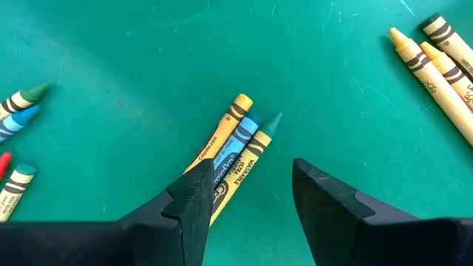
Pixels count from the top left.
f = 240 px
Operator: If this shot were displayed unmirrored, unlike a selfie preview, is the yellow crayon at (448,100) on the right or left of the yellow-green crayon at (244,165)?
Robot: right
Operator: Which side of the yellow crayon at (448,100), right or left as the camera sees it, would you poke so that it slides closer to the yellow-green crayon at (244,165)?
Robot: right
